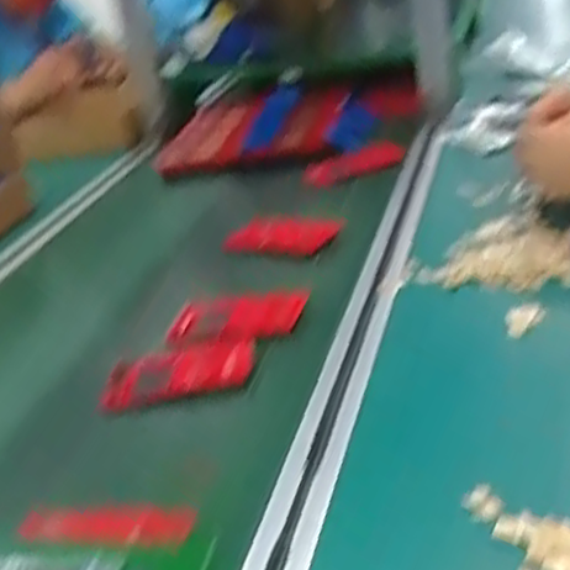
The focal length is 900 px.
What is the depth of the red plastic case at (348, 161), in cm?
115.8
